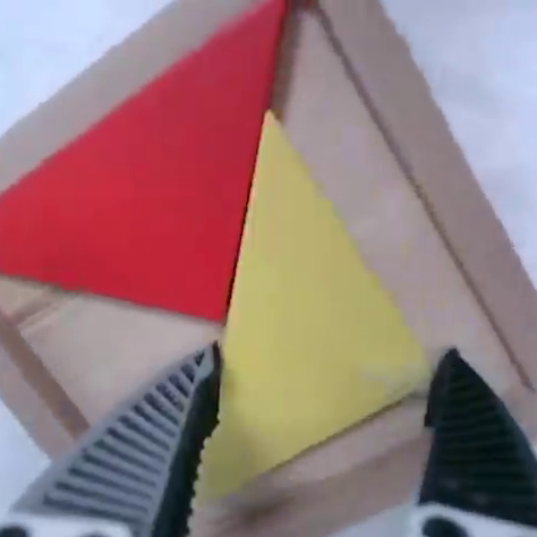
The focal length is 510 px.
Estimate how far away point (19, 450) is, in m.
0.136
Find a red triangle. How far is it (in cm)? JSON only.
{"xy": [124, 216], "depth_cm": 11.2}
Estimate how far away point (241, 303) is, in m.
0.115
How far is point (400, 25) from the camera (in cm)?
9.7
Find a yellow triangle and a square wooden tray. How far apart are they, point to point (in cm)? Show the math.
Yellow triangle: at (312, 329), depth: about 11.6 cm
Square wooden tray: at (0, 329), depth: about 12.4 cm
Offset across the image: about 7.4 cm
Depth offset = 12.4 - 11.6 = 0.8 cm
Straight-line distance = sqrt(offset across the image^2 + depth offset^2) = sqrt(7.4^2 + 0.8^2) = 7.4 cm
